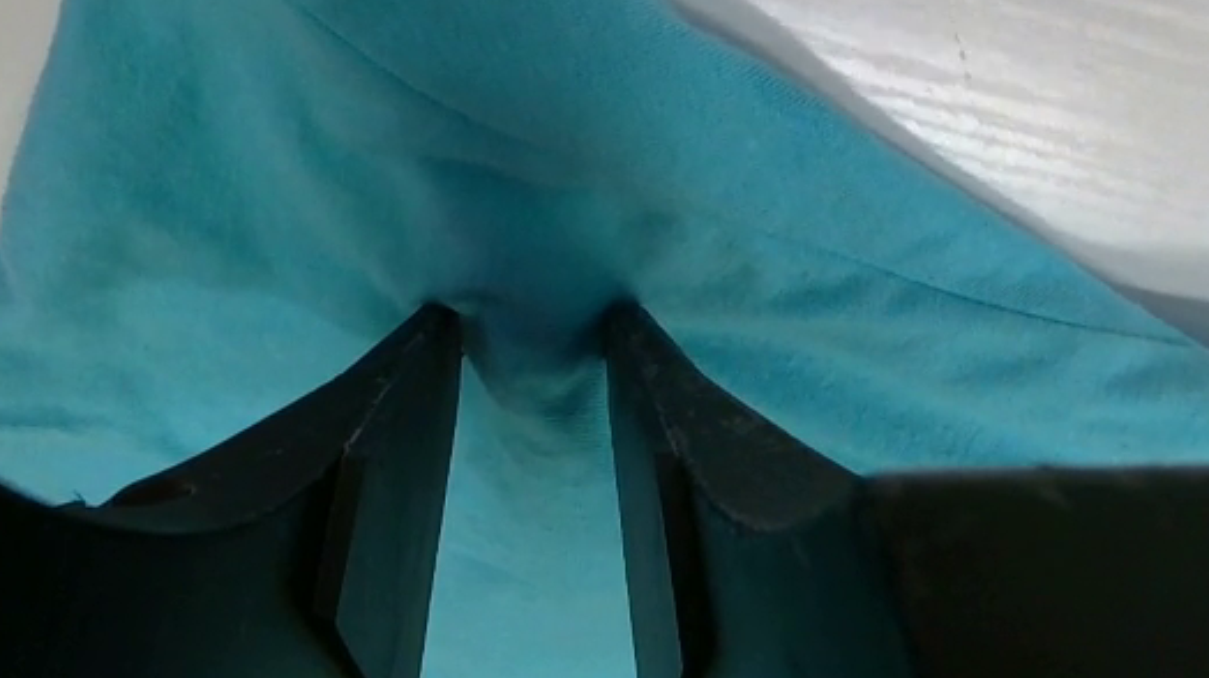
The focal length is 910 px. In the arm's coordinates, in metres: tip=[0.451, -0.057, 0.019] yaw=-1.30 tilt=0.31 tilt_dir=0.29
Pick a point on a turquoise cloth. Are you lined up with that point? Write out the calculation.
Turquoise cloth: pixel (358, 86)
Spot straight below the gripper: (527, 318)
Offset right in the image ≈ -0.021 m
Offset up in the image ≈ 0.045 m
Image right, in the arm's axes = (cos(yaw), sin(yaw)) = (cos(-1.30), sin(-1.30)) = (0.267, -0.964)
Image up, in the arm's axes = (-sin(yaw), cos(yaw)) = (0.964, 0.267)
Move = offset right × image right + offset up × image up = -0.021 × (0.267, -0.964) + 0.045 × (0.964, 0.267) = (0.038, 0.032) m
Goal = tip + move = (0.451, -0.057) + (0.038, 0.032) = (0.489, -0.025) m
Length of the move = √(0.038² + 0.032²) = 0.050 m
Lined up (within 0.02 m)? 0.050 ≥ 0.02, so no
